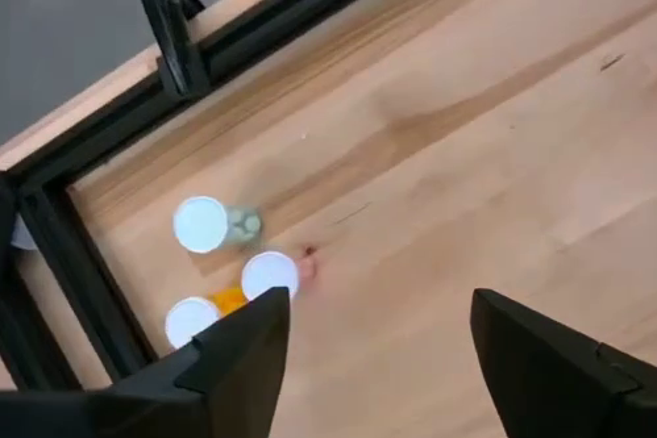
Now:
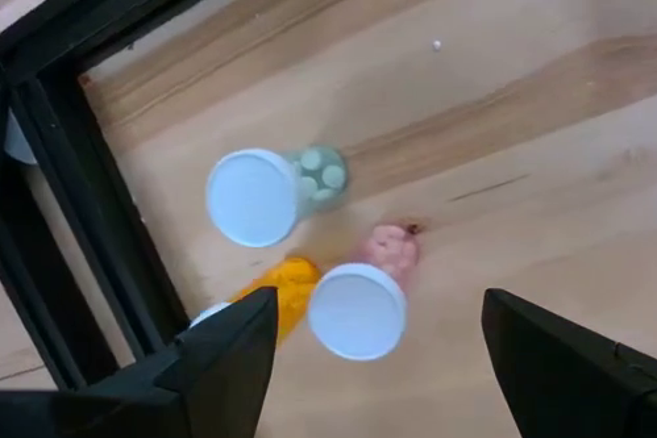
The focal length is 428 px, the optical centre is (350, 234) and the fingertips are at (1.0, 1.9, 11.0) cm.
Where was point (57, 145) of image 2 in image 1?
[53, 233]
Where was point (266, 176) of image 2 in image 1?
[212, 210]
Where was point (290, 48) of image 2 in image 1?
[214, 150]
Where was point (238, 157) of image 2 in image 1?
[193, 200]
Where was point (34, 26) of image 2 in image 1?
[41, 157]
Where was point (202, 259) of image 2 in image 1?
[164, 304]
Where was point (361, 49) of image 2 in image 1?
[259, 145]
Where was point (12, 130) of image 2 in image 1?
[18, 228]
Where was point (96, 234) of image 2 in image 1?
[84, 294]
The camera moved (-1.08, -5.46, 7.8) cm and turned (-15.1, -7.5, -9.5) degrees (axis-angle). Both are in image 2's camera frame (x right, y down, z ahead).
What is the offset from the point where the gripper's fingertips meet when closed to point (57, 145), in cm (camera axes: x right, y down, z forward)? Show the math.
In image 1: (53, 233)
Lens distortion: small
Corrected for the turn = (53, 233) rotated by (15.1, 7.5, 9.5) degrees = (131, 78)
Shift in x = 131 − 57 = 74 px
Pixels from centre = 131 − 350 = -219 px
Depth = (focal length × move right − pixels from centre × move ahead) / shift = (428 × (-1.08) − (-219) × 7.8) / 74 = (-462.24 − (-1708.2)) / 74 = 1245.96 / 74 = 16.8 cm
Right of the camera ≈ -11.6 cm
Down from the camera ≈ -3.6 cm
From the fingertips = (right, down, depth) − fingertips = (-11.6, -3.6, 16.8) − (1.0, 1.9, 11.0) = (-12.6, -5.5, 5.8) cm
Would closing now pinch that exact spot? no
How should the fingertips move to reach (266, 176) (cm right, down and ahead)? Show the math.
In image 1: (212, 210)
Lens distortion: small
Corrected for the turn = (212, 210) rotated by (15.1, 7.5, 9.5) degrees = (281, 77)
Shift in y = 77 − 176 = -99 px
Pixels from centre = 77 − 234 = -157 px
Depth = (focal length × move down − pixels from centre × move ahead) / shift = (428 × (-5.46) − (-157) × 7.8) / (-99) = (-2336.88 − (-1224.6)) / (-99) = -1112.28 / (-99) = 11.2 cm
Right of the camera = (x − centre x) × depth / focal length = (266 − 350) × 11.2 / 428 = -2.2 cm
Down from the camera = (y − centre y) × depth / focal length = (176 − 234) × 11.2 / 428 = -1.5 cm
From the fingertips = (right, down, depth) − fingertips = (-2.2, -1.5, 11.2) − (1.0, 1.9, 11.0) = (-3.2, -3.4, 0.2) cm
Would closing now pinch that exact spot? no
